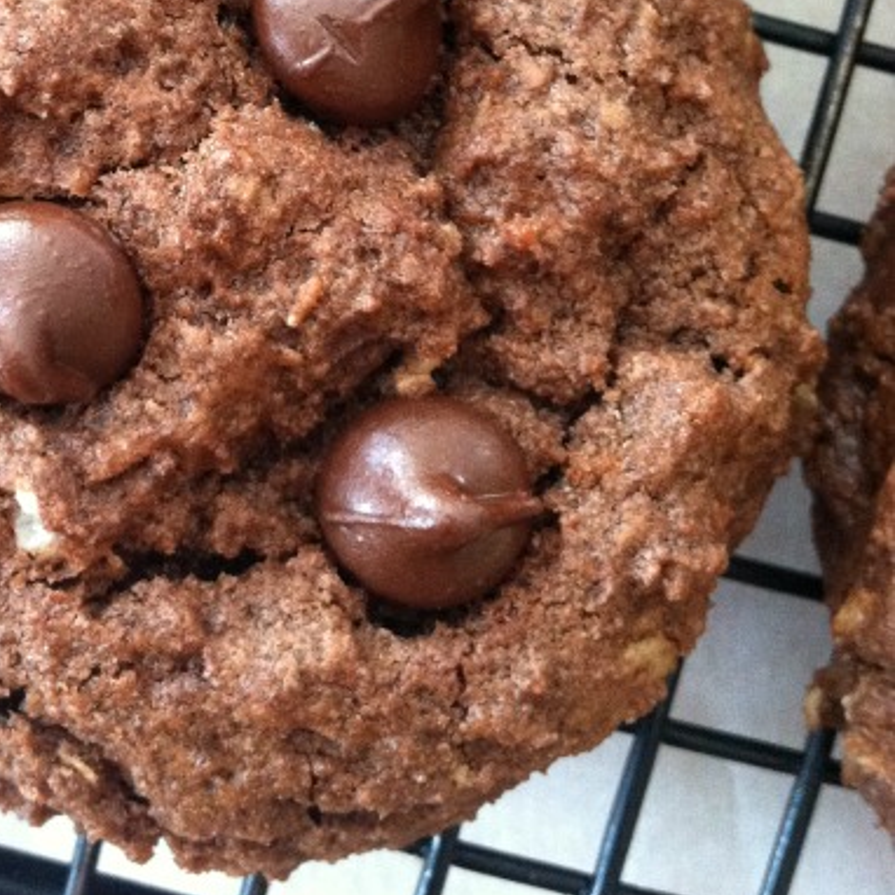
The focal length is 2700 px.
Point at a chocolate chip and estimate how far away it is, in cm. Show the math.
Pixel: (427, 502)
Opposite edges: (326, 460), (525, 544)
Size in the image = √((525 − 326)² + (544 − 460)²) = 216 px
Physical size ≈ 1.3 cm
Depth = focal length × physical size ÷ size in the image = 2700 × 1.3 ÷ 216 = 16.2 cm
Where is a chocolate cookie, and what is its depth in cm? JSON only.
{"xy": [237, 282], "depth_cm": 15.8}
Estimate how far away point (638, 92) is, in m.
0.163
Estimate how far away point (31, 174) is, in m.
0.159
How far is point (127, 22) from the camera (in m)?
0.159
